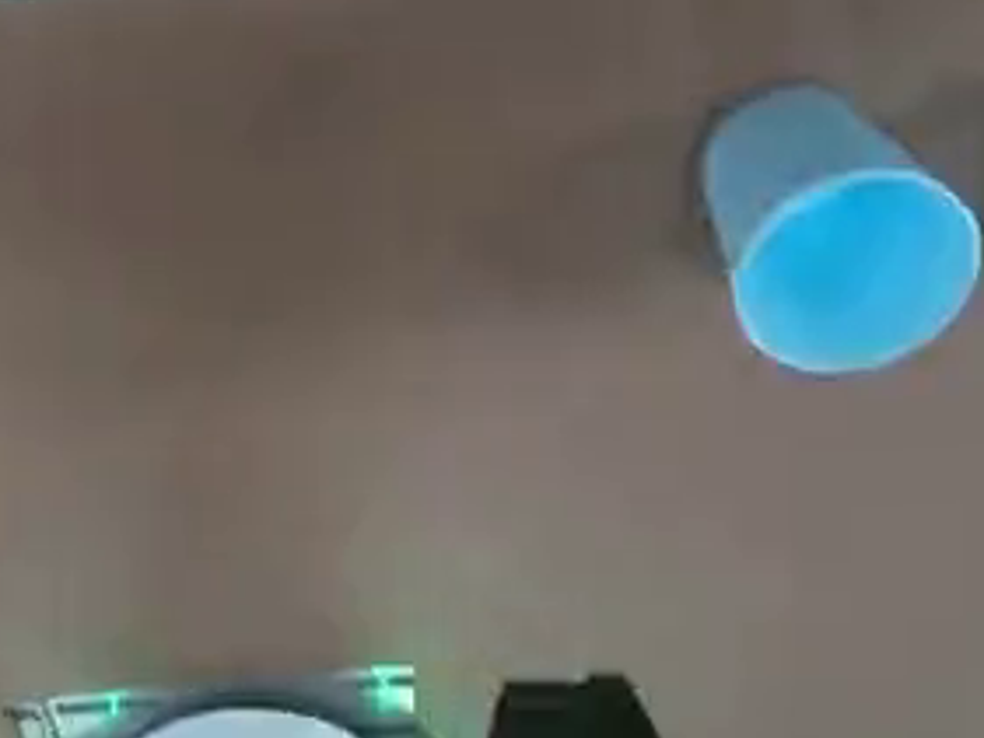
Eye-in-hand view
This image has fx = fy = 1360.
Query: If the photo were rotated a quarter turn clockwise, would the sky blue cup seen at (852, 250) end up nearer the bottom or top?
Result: bottom
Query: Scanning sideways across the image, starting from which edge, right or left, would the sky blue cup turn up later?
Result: left
